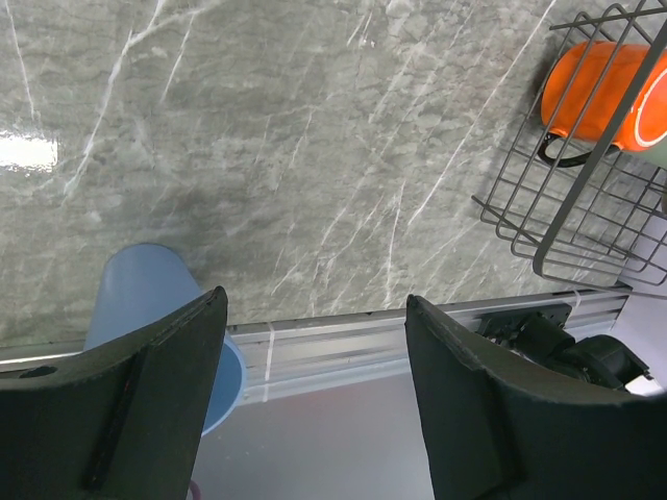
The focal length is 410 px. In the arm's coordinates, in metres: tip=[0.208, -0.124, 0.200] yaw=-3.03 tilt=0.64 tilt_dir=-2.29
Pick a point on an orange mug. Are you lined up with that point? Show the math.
Orange mug: at (642, 129)
Where the gripper would land if lowered straight down: (201, 172)
Error right in the picture ≈ 0.342 m
Error up in the picture ≈ 0.026 m
Picture right, in the arm's axes = (cos(yaw), sin(yaw)) = (cos(-3.03), sin(-3.03)) = (-0.994, -0.111)
Picture up, in the arm's axes = (-sin(yaw), cos(yaw)) = (0.111, -0.994)
Move = error right × picture right + error up × picture up = 0.342 × (-0.994, -0.111) + 0.026 × (0.111, -0.994) = (-0.337, -0.064) m
Target = tip + move = (0.208, -0.124) + (-0.337, -0.064) = (-0.129, -0.188) m
Length of the move = √((-0.337)² + (-0.064)²) = 0.343 m
Lined up (within 0.02 m)? 0.343 ≥ 0.02, so no
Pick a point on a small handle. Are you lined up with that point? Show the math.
Small handle: at (549, 135)
Where the gripper would land if lowered straight down: (201, 172)
Error right in the picture ≈ 0.331 m
Error up in the picture ≈ 0.009 m
Picture right, in the arm's axes = (cos(yaw), sin(yaw)) = (cos(-3.03), sin(-3.03)) = (-0.994, -0.111)
Picture up, in the arm's axes = (-sin(yaw), cos(yaw)) = (0.111, -0.994)
Move = error right × picture right + error up × picture up = 0.331 × (-0.994, -0.111) + 0.009 × (0.111, -0.994) = (-0.328, -0.046) m
Target = tip + move = (0.208, -0.124) + (-0.328, -0.046) = (-0.120, -0.170) m
Length of the move = √((-0.328)² + (-0.046)²) = 0.331 m
Lined up (within 0.02 m)? 0.331 ≥ 0.02, so no
